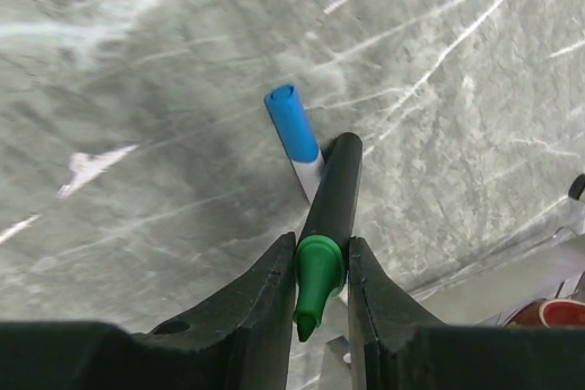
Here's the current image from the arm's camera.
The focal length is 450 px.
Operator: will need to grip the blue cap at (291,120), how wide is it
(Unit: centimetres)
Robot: About 1.2 centimetres
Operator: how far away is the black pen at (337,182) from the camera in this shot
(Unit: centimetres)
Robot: About 16.4 centimetres
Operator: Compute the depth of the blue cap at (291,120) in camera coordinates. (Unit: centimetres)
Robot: About 16.5 centimetres
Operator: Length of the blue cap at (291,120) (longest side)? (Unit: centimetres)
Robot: About 3.3 centimetres
